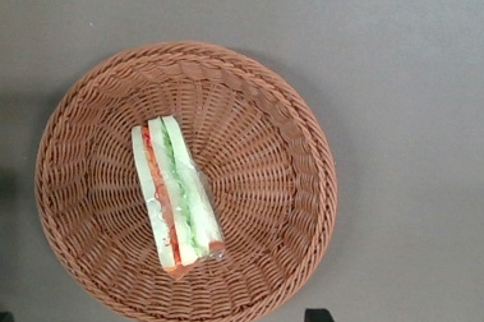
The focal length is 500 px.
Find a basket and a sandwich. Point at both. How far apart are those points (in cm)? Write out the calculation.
Basket: pixel (264, 270), depth ≈ 51.9 cm
Sandwich: pixel (176, 197), depth ≈ 43.6 cm
Offset across the image ≈ 11.9 cm
Depth offset = 51.9 − 43.6 = 8.3 cm
Straight-line distance = √(offset across the image² + depth offset²) = √(11.9² + 8.3²) = 14.5 cm
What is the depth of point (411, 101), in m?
0.497
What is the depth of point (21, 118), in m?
0.532
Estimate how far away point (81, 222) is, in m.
0.524
